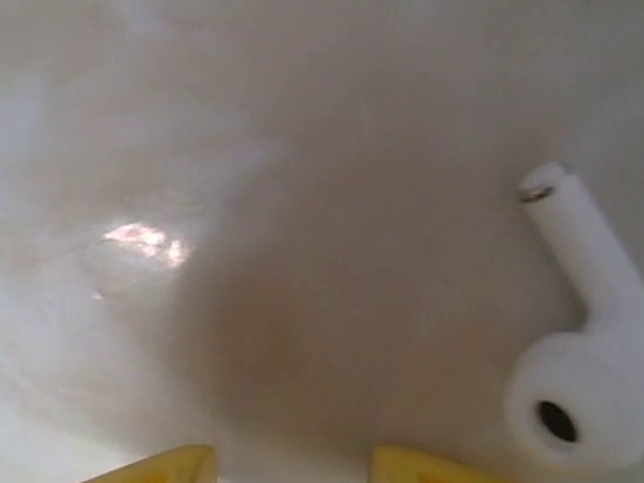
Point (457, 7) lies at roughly 0.072 m from the camera.
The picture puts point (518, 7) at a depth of 0.071 m.
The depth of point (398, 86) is 0.076 m.
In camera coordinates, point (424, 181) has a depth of 0.079 m.
